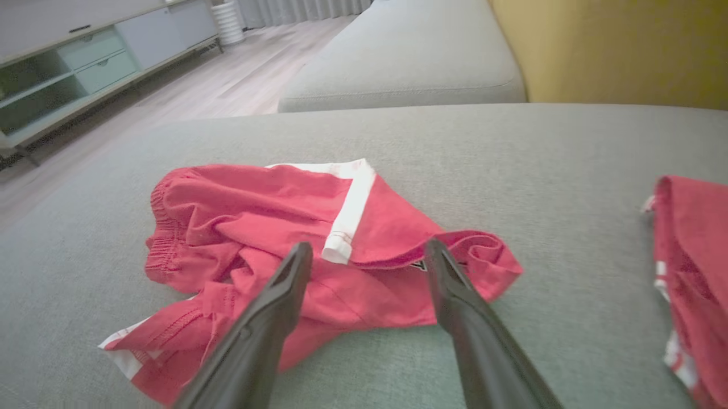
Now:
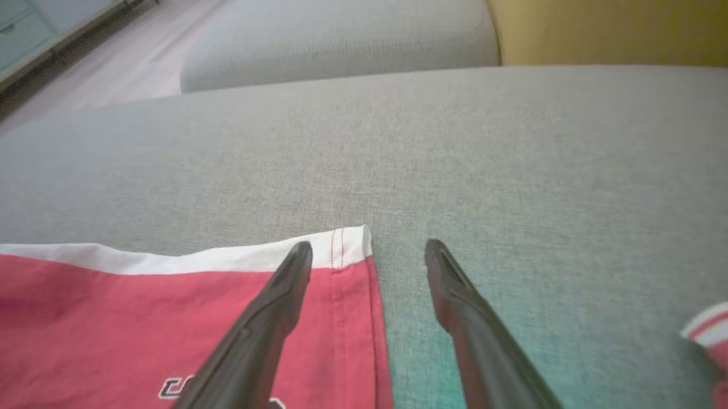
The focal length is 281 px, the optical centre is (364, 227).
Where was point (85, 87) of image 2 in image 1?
[159, 113]
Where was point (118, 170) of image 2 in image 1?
[281, 147]
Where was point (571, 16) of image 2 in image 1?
[581, 73]
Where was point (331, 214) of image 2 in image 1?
[438, 167]
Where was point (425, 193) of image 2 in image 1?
[494, 159]
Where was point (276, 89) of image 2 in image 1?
[378, 109]
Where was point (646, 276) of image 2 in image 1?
[623, 195]
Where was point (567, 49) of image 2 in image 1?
[579, 95]
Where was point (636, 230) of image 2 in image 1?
[618, 177]
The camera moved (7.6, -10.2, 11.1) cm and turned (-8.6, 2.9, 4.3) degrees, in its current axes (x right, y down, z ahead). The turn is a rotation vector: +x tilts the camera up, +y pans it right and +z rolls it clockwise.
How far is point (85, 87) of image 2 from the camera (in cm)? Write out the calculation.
Same point in image 1: (159, 113)
Lens distortion: too large to triangulate
Depth by eye ≈ 144.5 cm
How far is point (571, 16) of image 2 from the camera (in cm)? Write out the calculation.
Same point in image 1: (581, 73)
Lens distortion: too large to triangulate
Depth by eye ≈ 30.2 cm
